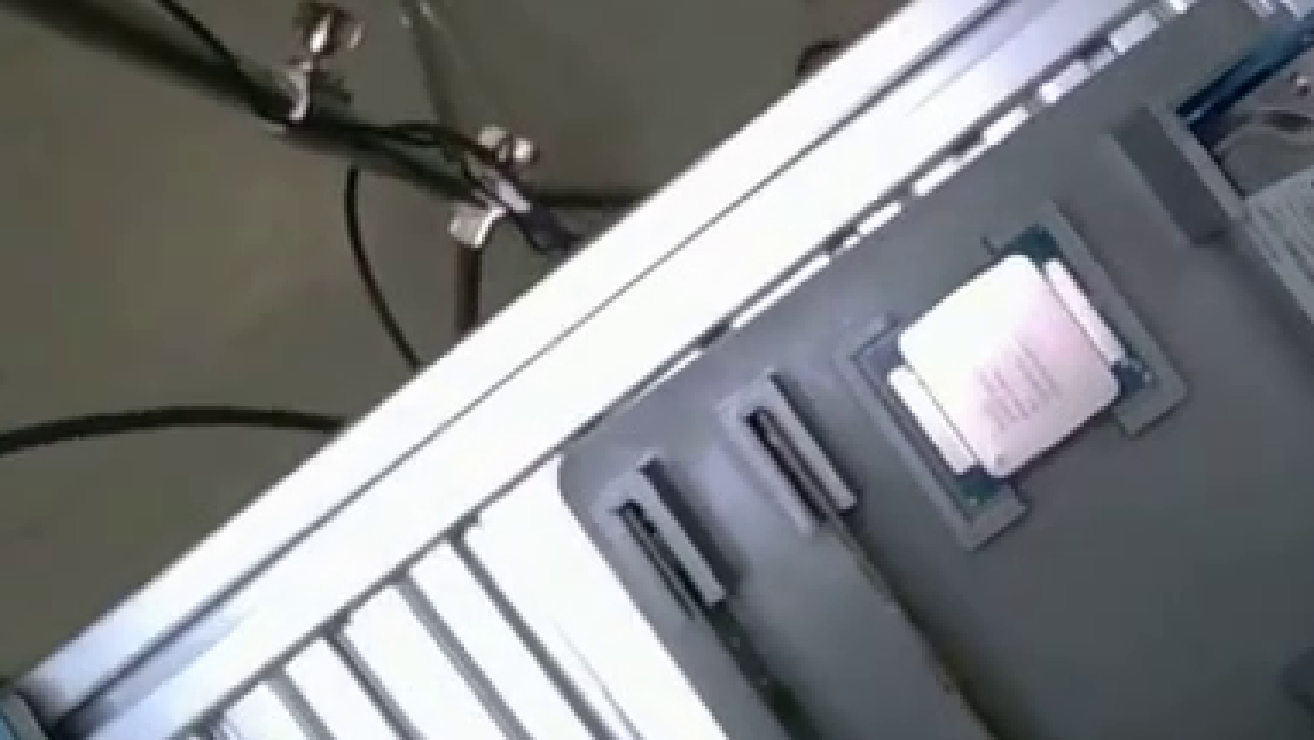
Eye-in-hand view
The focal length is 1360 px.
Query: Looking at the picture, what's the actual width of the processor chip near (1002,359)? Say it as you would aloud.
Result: five centimetres
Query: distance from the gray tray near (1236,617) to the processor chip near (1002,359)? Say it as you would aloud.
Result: eight centimetres
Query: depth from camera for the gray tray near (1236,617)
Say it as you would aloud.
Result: thirty-two centimetres
